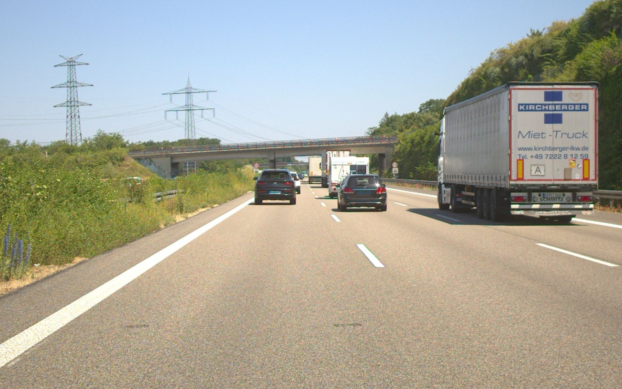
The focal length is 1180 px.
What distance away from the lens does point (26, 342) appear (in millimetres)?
10577

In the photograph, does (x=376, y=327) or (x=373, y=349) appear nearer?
(x=373, y=349)

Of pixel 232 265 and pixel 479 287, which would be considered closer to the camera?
pixel 479 287

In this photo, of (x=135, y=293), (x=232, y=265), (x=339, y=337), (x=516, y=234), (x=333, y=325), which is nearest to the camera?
(x=339, y=337)

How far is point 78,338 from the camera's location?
10.8 meters

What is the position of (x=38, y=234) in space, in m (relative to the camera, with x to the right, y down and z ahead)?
(-4.51, 0.66, 19.47)

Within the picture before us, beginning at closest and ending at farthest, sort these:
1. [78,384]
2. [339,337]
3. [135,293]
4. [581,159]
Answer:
[78,384] < [339,337] < [135,293] < [581,159]

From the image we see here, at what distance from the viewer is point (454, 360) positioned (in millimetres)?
9717

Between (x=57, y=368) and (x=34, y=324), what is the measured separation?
2.75 metres

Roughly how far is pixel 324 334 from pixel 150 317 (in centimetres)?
218

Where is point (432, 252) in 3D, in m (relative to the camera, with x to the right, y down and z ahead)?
(2.32, 1.11, 22.49)

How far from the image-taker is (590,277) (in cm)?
1744

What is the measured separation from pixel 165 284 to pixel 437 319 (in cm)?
494

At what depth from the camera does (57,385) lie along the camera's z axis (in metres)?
8.42

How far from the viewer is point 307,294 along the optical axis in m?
14.8

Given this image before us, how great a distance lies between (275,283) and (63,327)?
5.06 m

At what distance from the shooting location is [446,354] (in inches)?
392

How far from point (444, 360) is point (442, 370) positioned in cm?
47

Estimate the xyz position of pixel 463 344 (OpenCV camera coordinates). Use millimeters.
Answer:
(1356, 1328, 10532)

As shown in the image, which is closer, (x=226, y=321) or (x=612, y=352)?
(x=612, y=352)

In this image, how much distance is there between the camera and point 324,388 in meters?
8.34

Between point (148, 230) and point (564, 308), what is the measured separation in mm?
15254

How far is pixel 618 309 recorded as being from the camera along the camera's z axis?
13.4 meters
